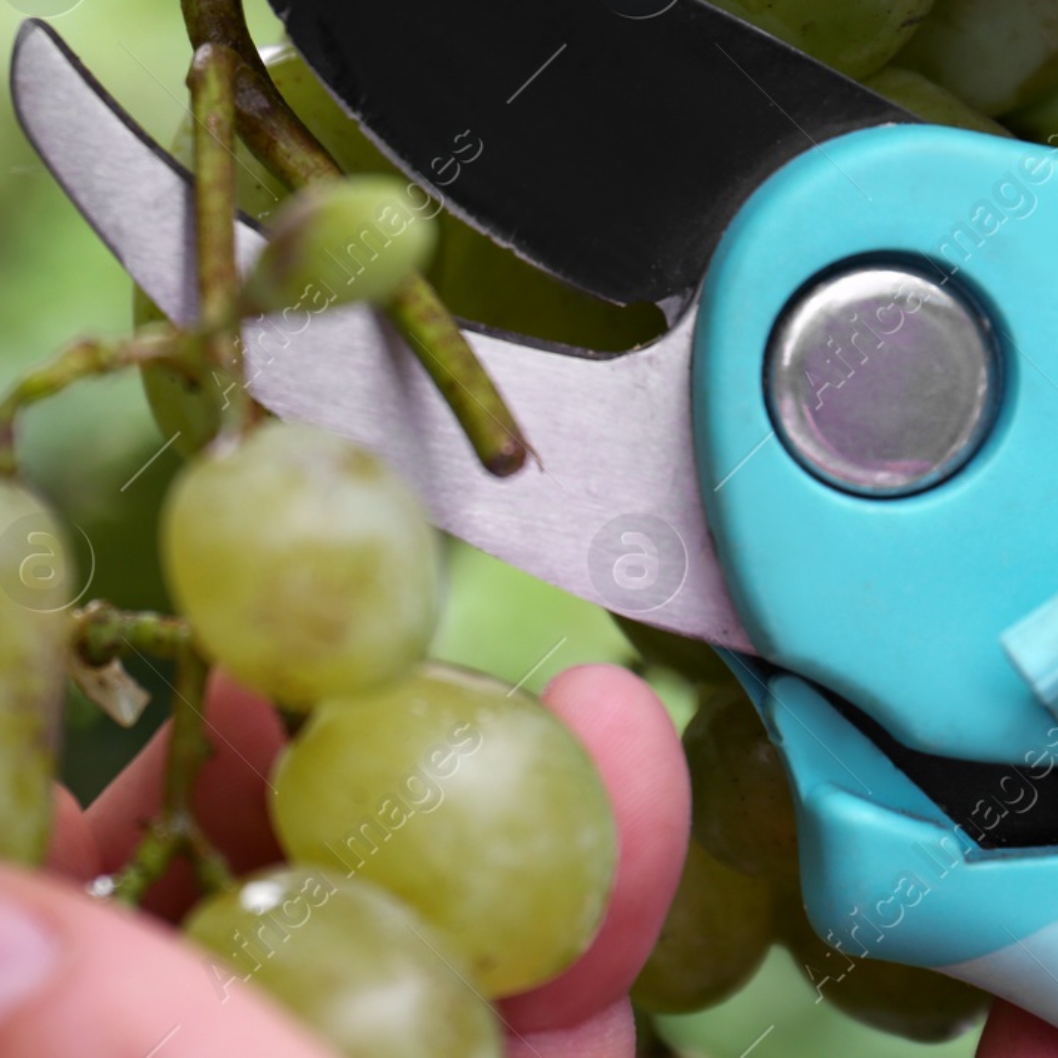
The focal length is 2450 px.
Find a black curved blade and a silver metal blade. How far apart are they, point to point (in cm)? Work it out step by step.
Black curved blade: at (520, 61), depth ≈ 13.8 cm
Silver metal blade: at (389, 405), depth ≈ 13.4 cm
Difference across the image ≈ 2.1 cm
Depth difference = 13.8 − 13.4 = 0.4 cm
Total distance = √(difference across the image² + depth difference²) = √(2.1² + 0.4²) = 2.1 cm
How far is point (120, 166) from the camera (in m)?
0.13
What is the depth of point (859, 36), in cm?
14.6
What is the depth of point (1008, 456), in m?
0.14
